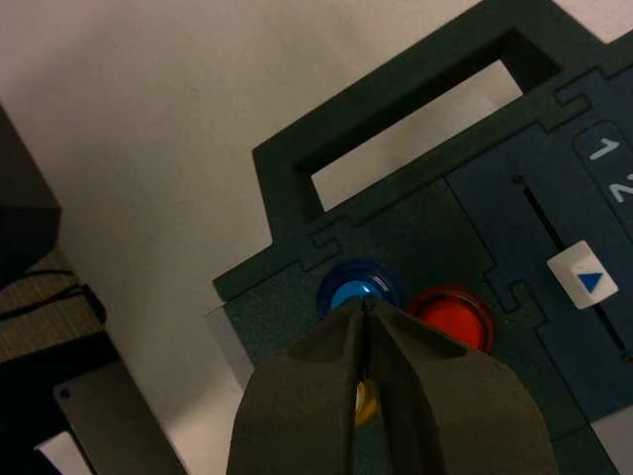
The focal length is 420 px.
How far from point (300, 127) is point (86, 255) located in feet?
0.668

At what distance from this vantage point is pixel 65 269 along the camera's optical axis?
0.294 m

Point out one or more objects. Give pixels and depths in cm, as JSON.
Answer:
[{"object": "blue button", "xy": [349, 287], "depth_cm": 15.0}, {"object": "red button", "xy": [457, 315], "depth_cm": 14.0}]

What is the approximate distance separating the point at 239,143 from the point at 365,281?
0.492ft

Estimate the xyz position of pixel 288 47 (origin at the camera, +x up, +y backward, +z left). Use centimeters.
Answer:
(11.4, -25.5, 1.7)

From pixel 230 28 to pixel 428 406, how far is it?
0.261 meters

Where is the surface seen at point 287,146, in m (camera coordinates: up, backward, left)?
(0.035, -0.164, 0.011)

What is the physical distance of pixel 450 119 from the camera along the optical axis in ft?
0.767

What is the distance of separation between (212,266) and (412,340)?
0.192 metres

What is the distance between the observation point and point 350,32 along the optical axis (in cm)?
24.5

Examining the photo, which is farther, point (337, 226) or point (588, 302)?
point (337, 226)

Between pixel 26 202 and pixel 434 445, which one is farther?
pixel 26 202

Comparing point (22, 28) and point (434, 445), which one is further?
point (22, 28)

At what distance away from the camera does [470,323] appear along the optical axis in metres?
0.139

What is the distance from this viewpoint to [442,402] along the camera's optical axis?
7.1cm

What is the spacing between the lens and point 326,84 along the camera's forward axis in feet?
0.817

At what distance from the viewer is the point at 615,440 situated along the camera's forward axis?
0.136 metres

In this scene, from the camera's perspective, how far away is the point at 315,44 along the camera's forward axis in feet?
0.822
